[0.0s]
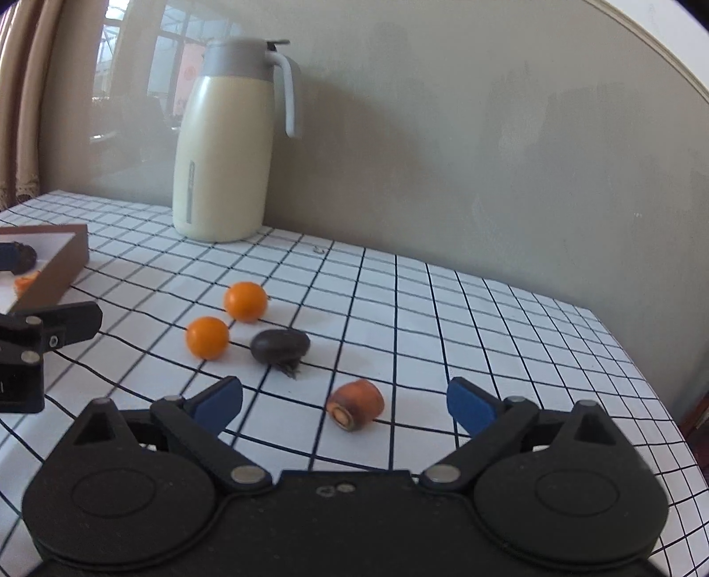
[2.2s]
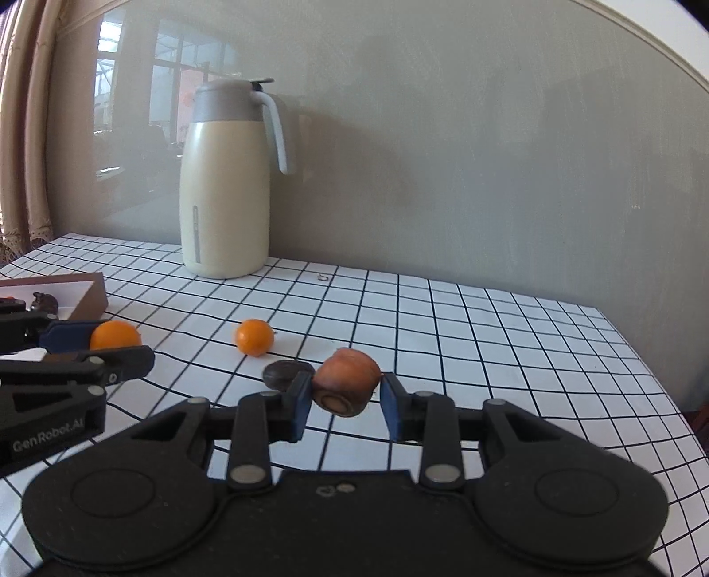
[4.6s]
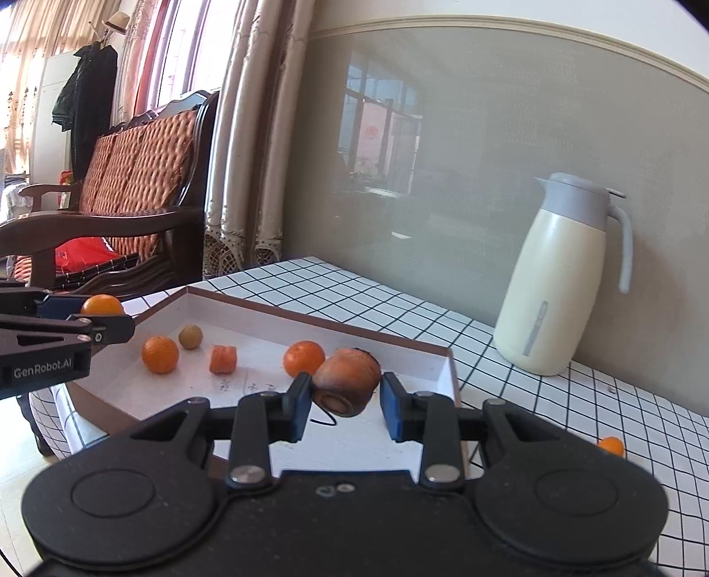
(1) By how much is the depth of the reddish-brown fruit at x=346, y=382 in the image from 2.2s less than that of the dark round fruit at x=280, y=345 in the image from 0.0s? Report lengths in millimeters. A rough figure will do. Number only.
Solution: 93
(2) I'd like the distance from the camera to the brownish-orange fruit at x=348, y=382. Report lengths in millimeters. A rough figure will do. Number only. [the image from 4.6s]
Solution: 134
